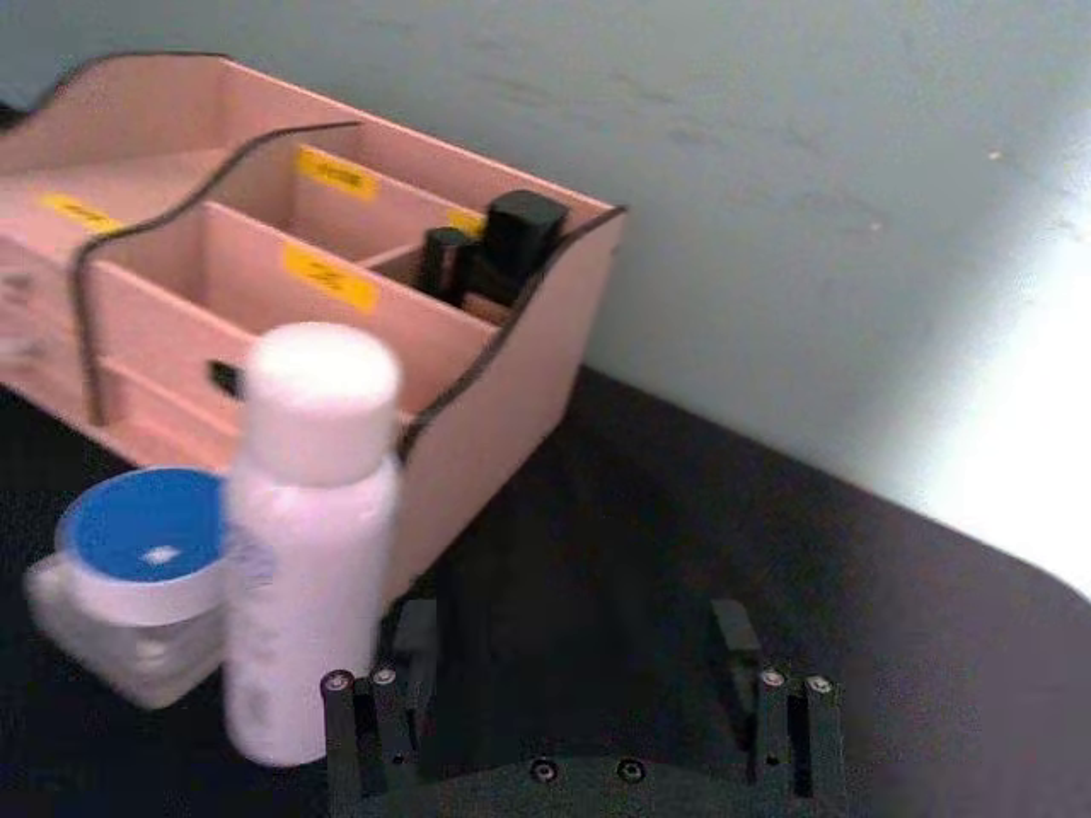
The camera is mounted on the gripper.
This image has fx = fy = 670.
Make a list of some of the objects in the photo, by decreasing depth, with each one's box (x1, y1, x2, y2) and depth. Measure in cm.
1. pink desk organizer: [0, 55, 624, 600], 29.6 cm
2. clear jar with blue lid: [26, 469, 223, 709], 19.7 cm
3. white bottle: [223, 324, 401, 767], 15.6 cm

